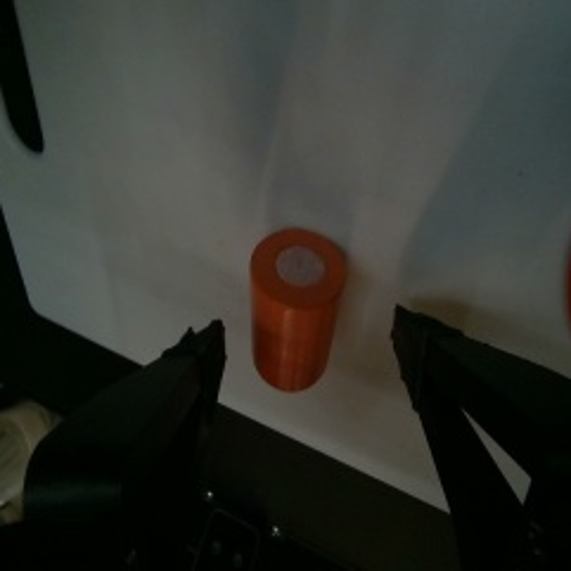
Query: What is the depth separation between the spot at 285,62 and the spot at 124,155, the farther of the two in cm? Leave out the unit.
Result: 4.4
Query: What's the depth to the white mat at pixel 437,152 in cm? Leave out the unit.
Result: 13.0
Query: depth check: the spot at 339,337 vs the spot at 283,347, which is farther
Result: spot at 339,337
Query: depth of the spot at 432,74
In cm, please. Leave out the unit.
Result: 12.1
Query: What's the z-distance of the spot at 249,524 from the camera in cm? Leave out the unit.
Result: 28.2
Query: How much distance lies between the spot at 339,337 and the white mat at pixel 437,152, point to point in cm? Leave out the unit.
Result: 7.9
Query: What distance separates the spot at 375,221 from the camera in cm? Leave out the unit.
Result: 14.9
